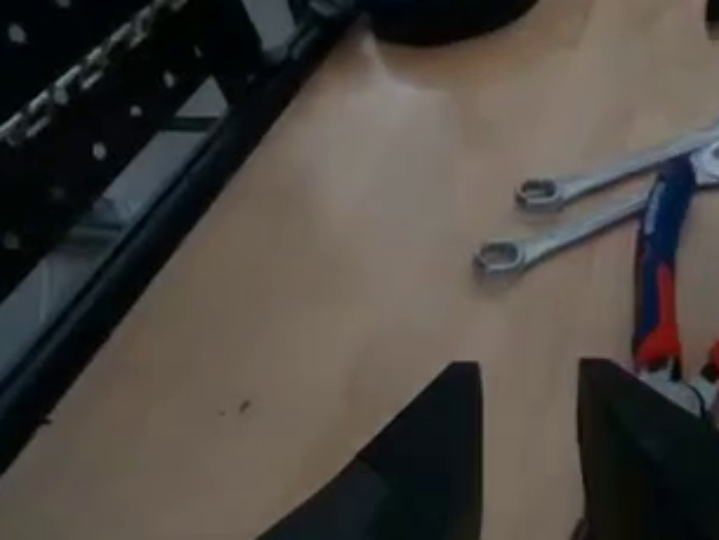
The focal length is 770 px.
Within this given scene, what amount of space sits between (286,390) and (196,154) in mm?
173

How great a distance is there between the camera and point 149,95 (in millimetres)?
421

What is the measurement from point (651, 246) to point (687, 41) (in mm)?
189

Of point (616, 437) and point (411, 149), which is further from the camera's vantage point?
point (411, 149)

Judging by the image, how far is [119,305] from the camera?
0.383m

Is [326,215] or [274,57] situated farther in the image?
[274,57]

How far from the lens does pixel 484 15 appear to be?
0.485m

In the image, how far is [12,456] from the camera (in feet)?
1.105

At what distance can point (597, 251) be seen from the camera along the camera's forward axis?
328 millimetres

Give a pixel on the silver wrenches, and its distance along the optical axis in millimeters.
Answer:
[623, 168], 356 millimeters

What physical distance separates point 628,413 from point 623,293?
238 millimetres

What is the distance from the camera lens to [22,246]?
357 millimetres

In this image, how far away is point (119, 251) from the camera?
396mm

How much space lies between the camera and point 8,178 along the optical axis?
1.147 ft

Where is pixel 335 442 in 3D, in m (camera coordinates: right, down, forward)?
(-0.008, 0.066, 0.297)

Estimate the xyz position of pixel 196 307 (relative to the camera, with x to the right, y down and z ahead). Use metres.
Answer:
(-0.076, 0.018, 0.376)

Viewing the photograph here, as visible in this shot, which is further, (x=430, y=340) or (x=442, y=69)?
(x=442, y=69)
